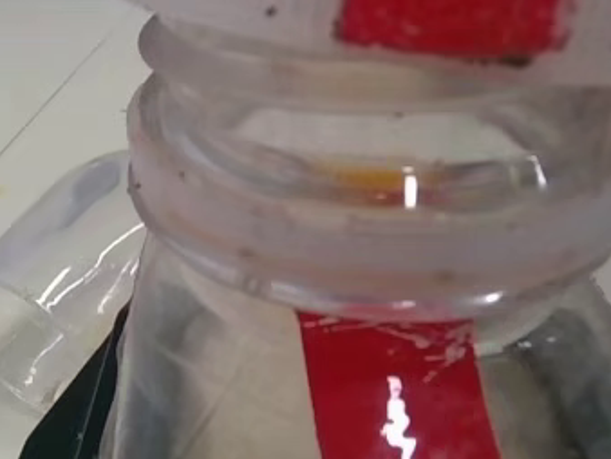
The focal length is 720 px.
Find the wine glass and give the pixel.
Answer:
(56, 282)

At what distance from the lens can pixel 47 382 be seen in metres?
0.239

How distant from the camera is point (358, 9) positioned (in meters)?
0.071

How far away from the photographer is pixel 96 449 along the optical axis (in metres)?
0.066

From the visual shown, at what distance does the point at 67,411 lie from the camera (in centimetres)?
6.9

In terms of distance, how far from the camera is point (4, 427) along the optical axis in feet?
0.758
